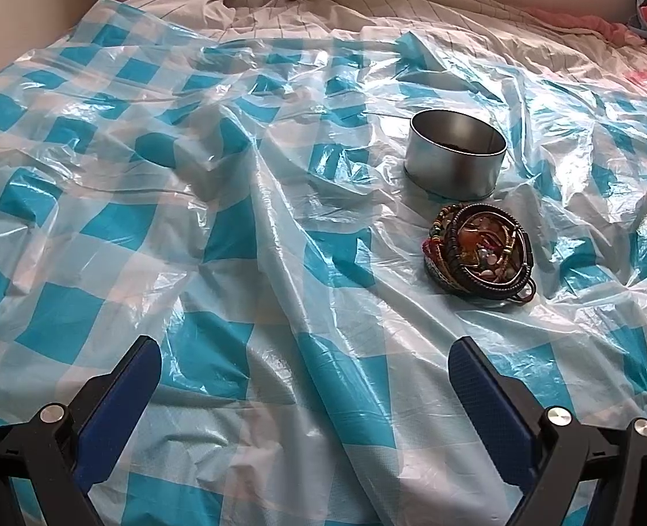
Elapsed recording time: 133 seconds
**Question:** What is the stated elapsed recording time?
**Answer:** 133 seconds

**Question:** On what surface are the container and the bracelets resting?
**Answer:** They are resting on a shiny plastic sheet with a blue and white checked pattern.

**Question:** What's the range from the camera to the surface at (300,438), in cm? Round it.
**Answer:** About 16 cm.

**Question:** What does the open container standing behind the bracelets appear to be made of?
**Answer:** Silver-coloured metal

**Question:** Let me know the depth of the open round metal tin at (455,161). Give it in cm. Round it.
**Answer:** About 28 cm.

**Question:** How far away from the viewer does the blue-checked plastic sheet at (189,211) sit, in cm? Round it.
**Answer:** About 28 cm.

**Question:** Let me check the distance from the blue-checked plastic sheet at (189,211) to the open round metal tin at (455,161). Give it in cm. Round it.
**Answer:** About 23 cm.

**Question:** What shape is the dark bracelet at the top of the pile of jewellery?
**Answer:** The dark bracelet is shaped like a round ring.

